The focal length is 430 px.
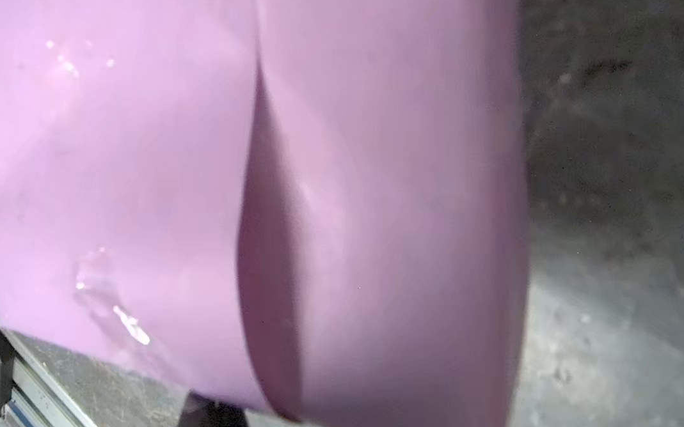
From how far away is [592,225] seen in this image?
0.423 feet

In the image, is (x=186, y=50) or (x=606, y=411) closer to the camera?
(x=186, y=50)

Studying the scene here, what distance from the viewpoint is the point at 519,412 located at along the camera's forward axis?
151 mm

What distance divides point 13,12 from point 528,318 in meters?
0.143

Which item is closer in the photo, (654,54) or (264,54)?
(264,54)

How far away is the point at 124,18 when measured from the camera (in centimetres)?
5.3

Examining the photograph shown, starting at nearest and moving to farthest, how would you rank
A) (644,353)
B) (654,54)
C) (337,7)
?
(337,7), (654,54), (644,353)

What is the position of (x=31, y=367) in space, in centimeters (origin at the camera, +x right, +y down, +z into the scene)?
(-21.1, 10.2, 26.0)

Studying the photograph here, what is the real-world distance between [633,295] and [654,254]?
0.42 inches

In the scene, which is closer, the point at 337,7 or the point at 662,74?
the point at 337,7

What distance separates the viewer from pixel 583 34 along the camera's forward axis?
0.382 feet

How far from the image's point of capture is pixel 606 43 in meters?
0.116

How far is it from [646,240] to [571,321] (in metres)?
0.026

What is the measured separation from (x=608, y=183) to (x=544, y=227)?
0.017 meters

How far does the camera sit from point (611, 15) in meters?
0.114

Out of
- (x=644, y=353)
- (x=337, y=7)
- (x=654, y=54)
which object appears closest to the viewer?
(x=337, y=7)

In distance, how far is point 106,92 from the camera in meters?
0.056

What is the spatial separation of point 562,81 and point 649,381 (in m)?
0.073

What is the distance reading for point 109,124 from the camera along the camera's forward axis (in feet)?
0.190

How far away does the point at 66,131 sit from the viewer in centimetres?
6.0

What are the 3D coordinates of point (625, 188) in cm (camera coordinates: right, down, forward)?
(6.3, -0.7, 12.5)

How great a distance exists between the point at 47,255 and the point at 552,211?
0.121 meters

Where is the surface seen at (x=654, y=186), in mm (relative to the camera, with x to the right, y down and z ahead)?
(67, -7, 123)
